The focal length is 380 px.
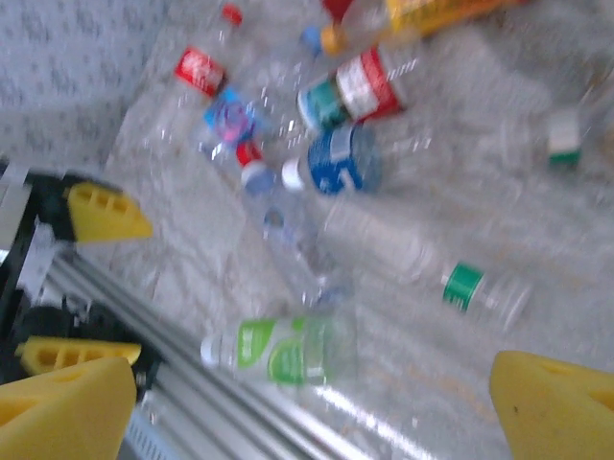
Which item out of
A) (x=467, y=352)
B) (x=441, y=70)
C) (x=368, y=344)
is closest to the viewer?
(x=467, y=352)

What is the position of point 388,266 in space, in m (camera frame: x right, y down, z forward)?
(0.062, 0.028, 0.290)

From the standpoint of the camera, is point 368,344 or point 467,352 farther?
point 368,344

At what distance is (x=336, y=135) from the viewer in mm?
335

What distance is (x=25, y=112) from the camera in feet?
2.088

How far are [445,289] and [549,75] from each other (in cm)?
20.2

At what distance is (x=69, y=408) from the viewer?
2.77 inches

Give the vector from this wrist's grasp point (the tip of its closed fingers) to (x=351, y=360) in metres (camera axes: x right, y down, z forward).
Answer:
(0.038, 0.083, 0.247)

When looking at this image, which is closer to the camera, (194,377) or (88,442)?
(88,442)

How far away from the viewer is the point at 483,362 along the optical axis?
0.924 ft

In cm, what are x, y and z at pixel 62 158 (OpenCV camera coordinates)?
(-46.4, -13.6, 70.1)

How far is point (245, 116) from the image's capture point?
16.56 inches

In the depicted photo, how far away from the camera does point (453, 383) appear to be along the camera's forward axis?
289mm

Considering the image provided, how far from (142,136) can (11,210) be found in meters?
0.469

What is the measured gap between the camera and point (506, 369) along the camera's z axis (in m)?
0.087

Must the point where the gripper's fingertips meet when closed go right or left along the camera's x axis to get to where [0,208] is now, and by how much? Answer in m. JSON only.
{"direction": "left", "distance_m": 0.183}

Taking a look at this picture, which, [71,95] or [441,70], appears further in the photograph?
[71,95]

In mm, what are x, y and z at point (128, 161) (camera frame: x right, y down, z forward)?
(-319, -122, 659)

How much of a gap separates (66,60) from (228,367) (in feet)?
2.109

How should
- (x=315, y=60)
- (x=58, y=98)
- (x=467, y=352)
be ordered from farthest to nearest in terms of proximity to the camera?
(x=58, y=98) → (x=315, y=60) → (x=467, y=352)

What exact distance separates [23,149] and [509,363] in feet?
2.626

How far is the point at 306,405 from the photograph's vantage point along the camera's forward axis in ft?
1.162

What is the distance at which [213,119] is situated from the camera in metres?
0.428

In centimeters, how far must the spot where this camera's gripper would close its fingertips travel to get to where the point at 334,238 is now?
22.6

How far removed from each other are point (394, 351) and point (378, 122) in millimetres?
213

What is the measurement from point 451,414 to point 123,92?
791 mm

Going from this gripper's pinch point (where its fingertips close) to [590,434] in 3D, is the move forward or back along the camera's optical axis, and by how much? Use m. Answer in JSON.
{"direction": "back", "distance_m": 0.031}
